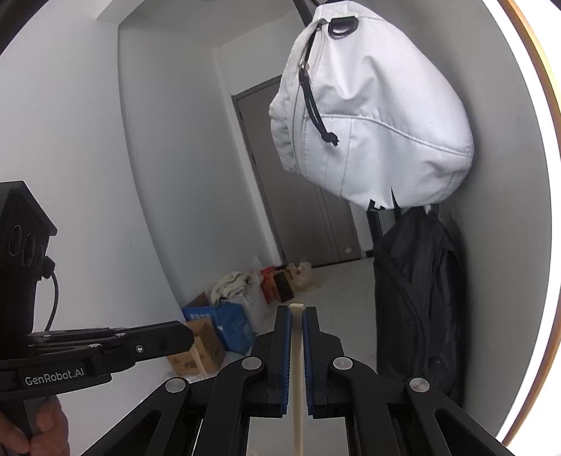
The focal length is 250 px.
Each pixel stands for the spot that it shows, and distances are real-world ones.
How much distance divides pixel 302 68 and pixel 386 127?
97mm

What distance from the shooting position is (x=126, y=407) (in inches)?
29.80

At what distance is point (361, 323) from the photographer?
1300 millimetres

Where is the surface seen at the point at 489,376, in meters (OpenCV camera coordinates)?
(0.249, 0.172, 0.175)

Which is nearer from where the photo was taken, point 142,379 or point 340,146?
point 340,146

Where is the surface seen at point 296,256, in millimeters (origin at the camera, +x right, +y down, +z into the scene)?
(171, 305, 2621)

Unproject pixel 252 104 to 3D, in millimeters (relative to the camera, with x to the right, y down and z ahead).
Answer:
(-305, -1288, 2363)

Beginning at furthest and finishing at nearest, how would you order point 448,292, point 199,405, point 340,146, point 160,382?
1. point 160,382
2. point 448,292
3. point 340,146
4. point 199,405

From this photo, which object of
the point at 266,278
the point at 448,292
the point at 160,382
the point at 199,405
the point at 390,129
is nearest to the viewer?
the point at 199,405

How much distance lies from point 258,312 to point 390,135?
1524 mm

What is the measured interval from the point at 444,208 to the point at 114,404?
4.438 ft

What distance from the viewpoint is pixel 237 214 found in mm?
2204

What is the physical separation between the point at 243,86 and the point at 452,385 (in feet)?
9.20

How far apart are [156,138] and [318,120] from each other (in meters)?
1.59

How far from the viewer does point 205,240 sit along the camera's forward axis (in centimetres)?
171.9

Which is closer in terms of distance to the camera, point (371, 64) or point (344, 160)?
point (371, 64)

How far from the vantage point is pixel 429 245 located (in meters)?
0.29

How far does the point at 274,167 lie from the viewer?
2.46 meters

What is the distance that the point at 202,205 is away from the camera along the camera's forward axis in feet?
5.82

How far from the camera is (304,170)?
289 mm

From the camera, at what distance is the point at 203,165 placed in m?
1.88

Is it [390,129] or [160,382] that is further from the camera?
[160,382]

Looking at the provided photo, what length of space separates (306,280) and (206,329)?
105.6cm
